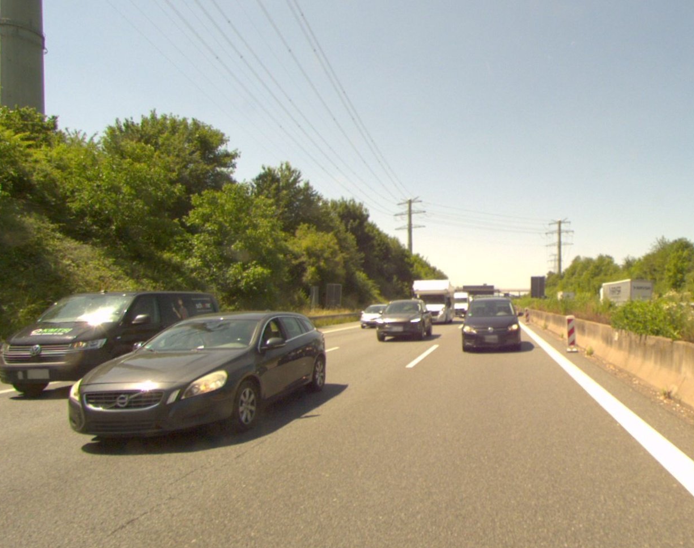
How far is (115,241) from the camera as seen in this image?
110ft

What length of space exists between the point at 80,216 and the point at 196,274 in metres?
6.88

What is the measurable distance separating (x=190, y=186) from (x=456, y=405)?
3833 centimetres

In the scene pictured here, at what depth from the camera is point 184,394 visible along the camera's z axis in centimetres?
624

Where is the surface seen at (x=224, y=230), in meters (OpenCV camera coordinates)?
(-7.49, -2.81, 39.33)

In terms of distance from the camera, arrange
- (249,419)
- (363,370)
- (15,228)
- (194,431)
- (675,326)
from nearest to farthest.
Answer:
(194,431)
(249,419)
(675,326)
(363,370)
(15,228)

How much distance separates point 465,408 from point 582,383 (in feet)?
9.44

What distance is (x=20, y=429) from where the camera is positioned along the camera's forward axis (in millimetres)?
8980

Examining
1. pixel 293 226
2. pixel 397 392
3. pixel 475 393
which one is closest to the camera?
pixel 475 393

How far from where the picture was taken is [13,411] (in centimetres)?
1046

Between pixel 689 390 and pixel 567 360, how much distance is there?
666 cm

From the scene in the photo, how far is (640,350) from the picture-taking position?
8.36m

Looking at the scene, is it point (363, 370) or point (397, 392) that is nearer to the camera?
point (397, 392)

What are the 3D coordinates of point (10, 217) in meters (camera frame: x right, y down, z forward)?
(-14.30, -2.36, 29.05)

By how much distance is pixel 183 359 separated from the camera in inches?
341

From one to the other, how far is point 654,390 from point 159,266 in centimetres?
3037

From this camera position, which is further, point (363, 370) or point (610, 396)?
point (363, 370)

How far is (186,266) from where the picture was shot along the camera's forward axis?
36391 mm

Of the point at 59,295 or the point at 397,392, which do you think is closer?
the point at 397,392

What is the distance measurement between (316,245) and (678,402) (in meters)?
47.8

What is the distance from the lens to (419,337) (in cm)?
2038

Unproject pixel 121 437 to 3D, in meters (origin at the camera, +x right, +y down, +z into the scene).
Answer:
(-2.16, 1.71, 6.10)

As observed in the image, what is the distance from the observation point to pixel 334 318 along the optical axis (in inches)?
1721
